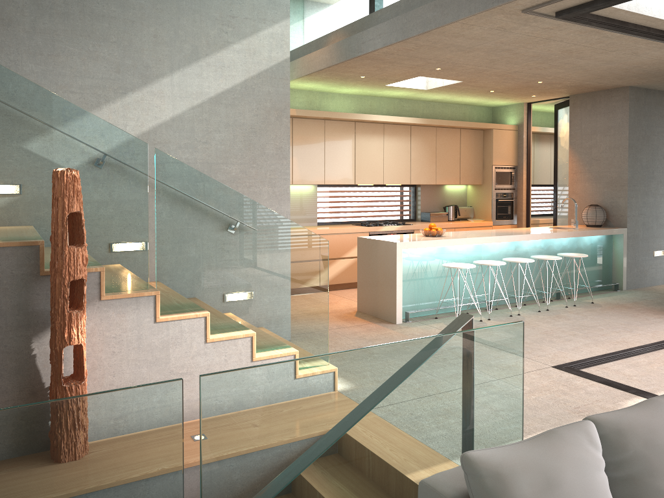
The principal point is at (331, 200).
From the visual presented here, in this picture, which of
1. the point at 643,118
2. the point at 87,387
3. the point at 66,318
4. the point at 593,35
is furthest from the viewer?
the point at 643,118

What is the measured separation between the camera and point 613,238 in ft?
27.6

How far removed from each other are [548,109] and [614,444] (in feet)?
33.0

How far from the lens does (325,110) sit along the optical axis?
8.80m

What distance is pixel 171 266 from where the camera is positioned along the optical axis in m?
3.71

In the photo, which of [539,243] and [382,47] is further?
[539,243]

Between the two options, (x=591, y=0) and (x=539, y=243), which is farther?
(x=539, y=243)

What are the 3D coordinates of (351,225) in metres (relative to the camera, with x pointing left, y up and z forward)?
(-0.30, -0.38, 8.74)

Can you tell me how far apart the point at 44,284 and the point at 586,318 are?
567 centimetres

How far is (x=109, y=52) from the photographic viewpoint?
15.5 ft

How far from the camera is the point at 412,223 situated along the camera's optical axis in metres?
9.33

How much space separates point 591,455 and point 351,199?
779cm

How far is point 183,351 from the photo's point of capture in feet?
12.1

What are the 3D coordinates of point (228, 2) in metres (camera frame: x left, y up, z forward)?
(0.94, 1.81, 5.24)

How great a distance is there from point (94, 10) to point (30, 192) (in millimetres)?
2047

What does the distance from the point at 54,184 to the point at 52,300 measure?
0.64m

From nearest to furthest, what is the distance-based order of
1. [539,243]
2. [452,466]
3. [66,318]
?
[452,466] < [66,318] < [539,243]

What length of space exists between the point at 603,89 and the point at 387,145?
3.29 metres

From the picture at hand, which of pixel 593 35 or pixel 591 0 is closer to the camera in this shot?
pixel 591 0

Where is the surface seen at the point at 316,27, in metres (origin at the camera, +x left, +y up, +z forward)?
(0.23, 2.49, 8.24)

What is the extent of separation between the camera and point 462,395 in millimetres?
2148

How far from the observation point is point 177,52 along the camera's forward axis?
16.5 ft

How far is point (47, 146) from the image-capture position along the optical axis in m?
3.33
